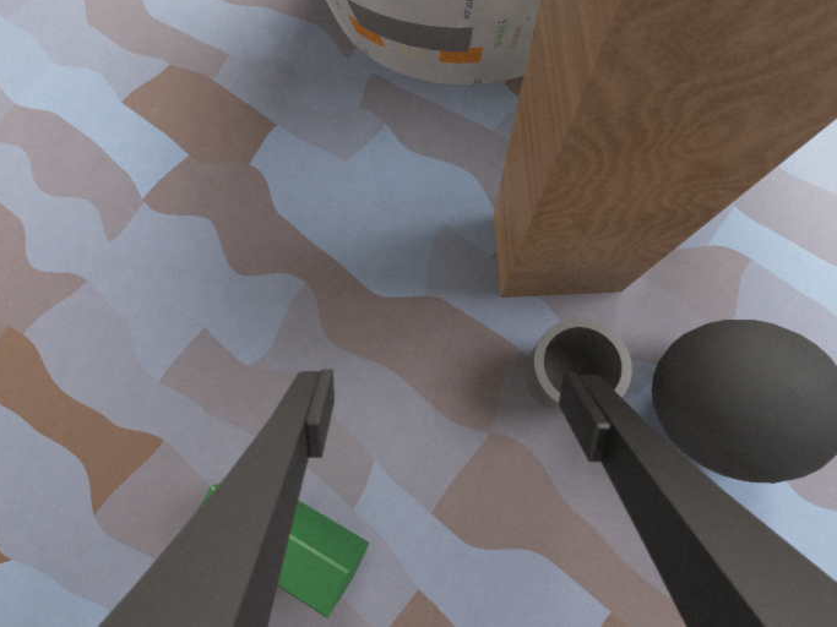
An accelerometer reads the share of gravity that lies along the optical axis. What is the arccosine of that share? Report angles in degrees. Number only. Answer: 15
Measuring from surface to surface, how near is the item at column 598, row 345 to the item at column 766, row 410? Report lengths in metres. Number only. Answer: 0.013
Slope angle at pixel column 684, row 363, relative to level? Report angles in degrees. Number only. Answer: 65
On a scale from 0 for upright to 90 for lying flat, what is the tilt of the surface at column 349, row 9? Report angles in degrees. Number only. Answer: 12
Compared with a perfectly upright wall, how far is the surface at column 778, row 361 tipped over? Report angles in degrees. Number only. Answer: 68
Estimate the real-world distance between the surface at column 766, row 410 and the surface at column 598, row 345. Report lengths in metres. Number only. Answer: 0.053
